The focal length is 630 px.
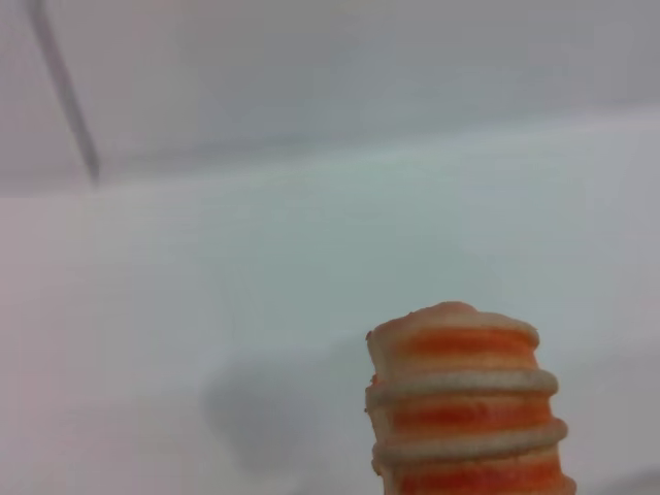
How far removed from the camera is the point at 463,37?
0.419 metres

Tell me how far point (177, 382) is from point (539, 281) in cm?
20.9

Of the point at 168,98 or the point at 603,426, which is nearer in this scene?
the point at 603,426

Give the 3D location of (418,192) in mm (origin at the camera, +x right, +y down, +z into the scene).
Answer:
(64, -39, 425)

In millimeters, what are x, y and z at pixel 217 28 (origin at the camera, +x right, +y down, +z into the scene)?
(-64, -135, 384)

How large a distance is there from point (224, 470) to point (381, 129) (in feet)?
0.881

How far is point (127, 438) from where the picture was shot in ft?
1.016

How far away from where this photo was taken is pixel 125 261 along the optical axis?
0.389 meters

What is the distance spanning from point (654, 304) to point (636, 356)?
0.038 meters

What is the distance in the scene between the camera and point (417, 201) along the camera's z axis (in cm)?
42.0

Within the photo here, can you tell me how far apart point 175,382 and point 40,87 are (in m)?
0.208

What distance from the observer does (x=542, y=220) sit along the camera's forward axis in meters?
0.406

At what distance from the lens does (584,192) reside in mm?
421

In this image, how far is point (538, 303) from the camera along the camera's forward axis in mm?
350

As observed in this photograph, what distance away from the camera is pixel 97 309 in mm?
364

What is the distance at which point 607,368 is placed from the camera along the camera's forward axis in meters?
0.317

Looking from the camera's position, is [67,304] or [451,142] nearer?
[67,304]

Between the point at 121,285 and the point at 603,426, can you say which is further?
the point at 121,285

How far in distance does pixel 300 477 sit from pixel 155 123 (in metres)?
0.255

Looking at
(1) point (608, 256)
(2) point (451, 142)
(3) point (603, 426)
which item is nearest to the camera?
(3) point (603, 426)

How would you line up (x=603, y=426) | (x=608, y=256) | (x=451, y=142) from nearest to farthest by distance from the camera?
(x=603, y=426)
(x=608, y=256)
(x=451, y=142)

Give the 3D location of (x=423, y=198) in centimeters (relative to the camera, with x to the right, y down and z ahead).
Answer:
(6.7, -3.5, 42.1)

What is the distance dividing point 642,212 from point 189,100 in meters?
0.303
